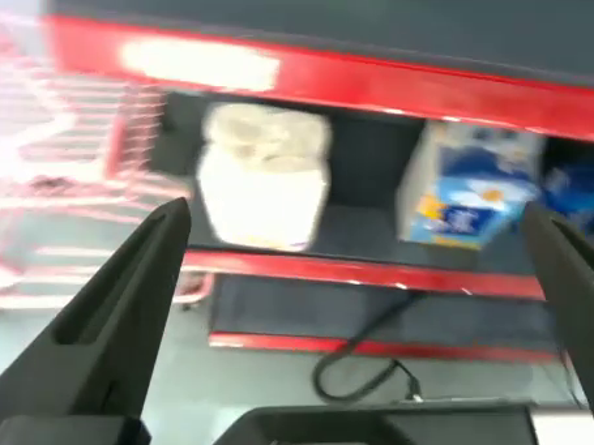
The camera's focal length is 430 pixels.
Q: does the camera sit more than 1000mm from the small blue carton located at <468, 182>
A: No
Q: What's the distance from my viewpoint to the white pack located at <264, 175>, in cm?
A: Approx. 57.9cm
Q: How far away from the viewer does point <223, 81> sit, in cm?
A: Approx. 33.4cm
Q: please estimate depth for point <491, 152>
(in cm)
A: Approx. 54.9cm
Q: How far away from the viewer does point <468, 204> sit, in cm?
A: Approx. 58.5cm
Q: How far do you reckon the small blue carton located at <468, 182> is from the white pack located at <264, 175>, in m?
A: Approx. 0.265m
